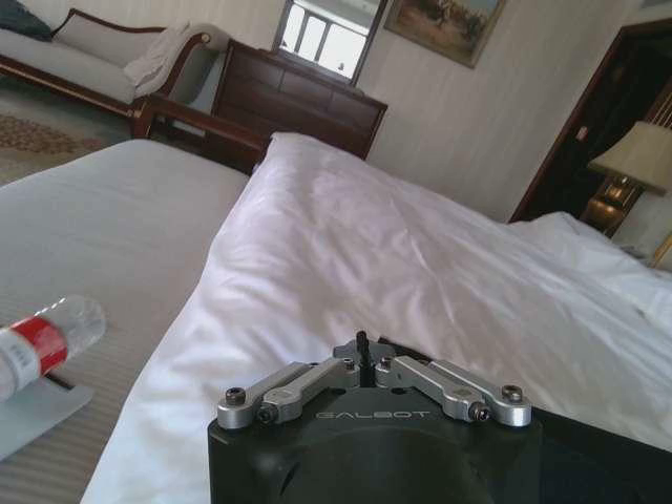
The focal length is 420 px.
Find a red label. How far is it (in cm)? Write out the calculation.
Pixel: (49, 345)
Endpoints: (28, 318), (58, 364)
Size in the image = √((58 - 28)² + (364 - 318)²) = 55 px
Actual size ≈ 5.6 cm
Depth = focal length × actual size / size in the image = 420 × 5.6 / 55 = 42.8 cm
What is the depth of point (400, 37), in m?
3.187
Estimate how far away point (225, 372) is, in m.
0.331
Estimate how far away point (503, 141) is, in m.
3.554
